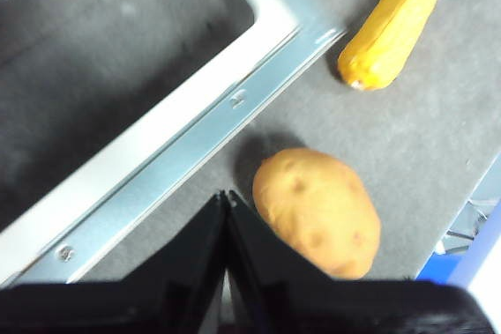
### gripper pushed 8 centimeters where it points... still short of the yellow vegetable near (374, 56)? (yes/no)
yes

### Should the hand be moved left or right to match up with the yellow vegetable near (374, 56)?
right

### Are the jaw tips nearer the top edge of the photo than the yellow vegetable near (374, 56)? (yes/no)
no

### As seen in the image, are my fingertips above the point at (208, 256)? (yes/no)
yes

